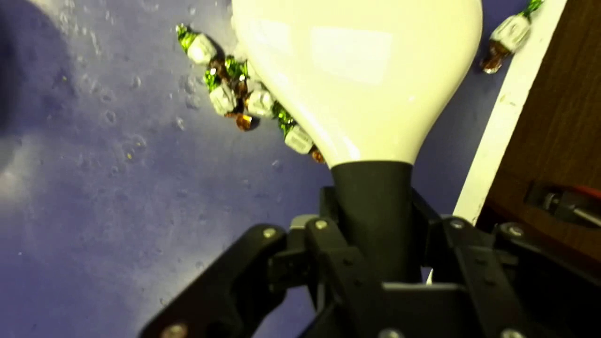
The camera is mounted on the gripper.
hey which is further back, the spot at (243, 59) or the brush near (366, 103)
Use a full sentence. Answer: Of the spot at (243, 59) and the brush near (366, 103), the more remote from the camera is the spot at (243, 59).
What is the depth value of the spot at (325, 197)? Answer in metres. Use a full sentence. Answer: Seen from the camera, the spot at (325, 197) lies at a depth of 0.152 metres.
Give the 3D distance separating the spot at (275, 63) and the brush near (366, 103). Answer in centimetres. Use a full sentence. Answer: Between the spot at (275, 63) and the brush near (366, 103), the distance is 4.2 centimetres.
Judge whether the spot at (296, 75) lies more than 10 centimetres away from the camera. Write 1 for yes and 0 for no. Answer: 1
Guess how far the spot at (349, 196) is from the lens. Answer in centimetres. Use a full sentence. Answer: In this image, the depth of the spot at (349, 196) is roughly 14.1 centimetres.
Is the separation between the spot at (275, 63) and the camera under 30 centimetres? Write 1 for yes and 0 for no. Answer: 1
